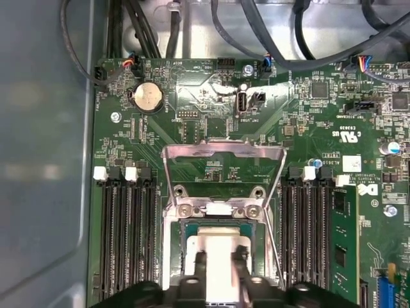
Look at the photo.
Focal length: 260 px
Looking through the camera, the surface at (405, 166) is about 17.9 cm away.
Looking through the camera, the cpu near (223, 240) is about 16.4 cm away.
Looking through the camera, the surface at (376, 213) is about 17.7 cm away.
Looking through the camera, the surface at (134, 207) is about 17.6 cm away.
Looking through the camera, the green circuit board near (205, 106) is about 18.3 cm away.
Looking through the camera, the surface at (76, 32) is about 16.1 cm away.
